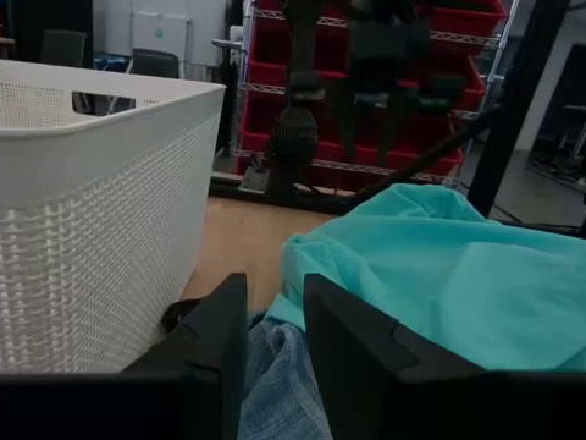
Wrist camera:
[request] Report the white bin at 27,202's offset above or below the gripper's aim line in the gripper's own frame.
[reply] 2 centimeters up
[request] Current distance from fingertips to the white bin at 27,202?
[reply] 8 centimeters
